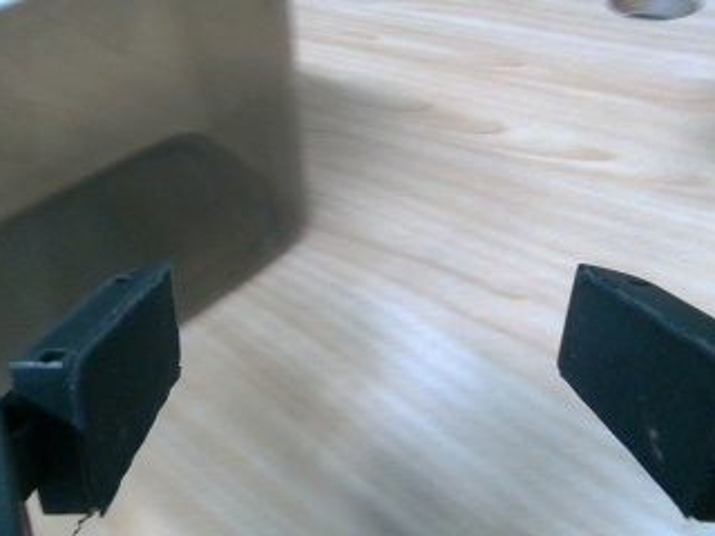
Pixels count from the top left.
In camera coordinates, point <666, 123> has a depth of 0.238 m.
In camera coordinates, point <396, 496> has a depth of 0.138 m.
In camera coordinates, point <700, 52> has a depth of 0.275 m.
In camera coordinates, point <588, 244> has a depth of 0.193 m.
